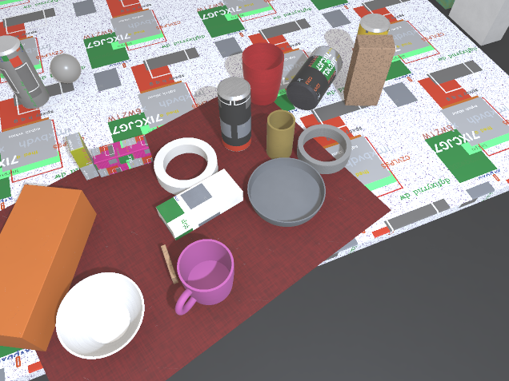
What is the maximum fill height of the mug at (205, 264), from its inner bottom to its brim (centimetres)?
6 cm
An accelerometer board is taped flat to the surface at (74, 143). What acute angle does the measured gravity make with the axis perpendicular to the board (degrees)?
0°
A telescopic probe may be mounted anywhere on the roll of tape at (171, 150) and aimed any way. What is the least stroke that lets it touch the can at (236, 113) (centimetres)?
3 cm
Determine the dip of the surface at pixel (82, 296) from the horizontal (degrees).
56°
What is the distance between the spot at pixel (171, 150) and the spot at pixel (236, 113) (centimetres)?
14 cm
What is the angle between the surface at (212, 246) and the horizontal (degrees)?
88°
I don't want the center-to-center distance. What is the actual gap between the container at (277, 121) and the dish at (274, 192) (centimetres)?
1 cm
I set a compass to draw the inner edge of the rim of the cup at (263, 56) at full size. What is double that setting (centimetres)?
7 cm
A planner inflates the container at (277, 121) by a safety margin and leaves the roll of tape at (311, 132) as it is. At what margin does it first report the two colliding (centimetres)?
1 cm
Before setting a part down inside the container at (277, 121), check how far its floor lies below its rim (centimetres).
8 cm
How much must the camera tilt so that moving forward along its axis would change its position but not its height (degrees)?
57°
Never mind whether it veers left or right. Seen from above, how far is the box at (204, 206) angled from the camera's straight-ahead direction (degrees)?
55°
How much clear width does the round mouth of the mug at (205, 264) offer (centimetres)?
7 cm
